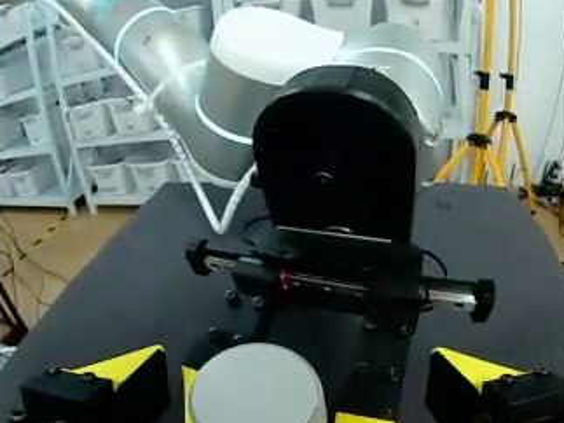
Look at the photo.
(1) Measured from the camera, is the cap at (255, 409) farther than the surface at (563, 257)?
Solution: No.
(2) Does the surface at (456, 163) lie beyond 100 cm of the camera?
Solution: Yes.
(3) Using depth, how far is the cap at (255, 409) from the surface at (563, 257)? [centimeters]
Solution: 203.8 cm.
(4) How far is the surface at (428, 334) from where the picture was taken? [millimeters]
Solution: 338 mm.
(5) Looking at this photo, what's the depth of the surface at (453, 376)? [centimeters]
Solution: 8.7 cm.
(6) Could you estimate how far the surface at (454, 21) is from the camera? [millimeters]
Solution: 1474 mm.
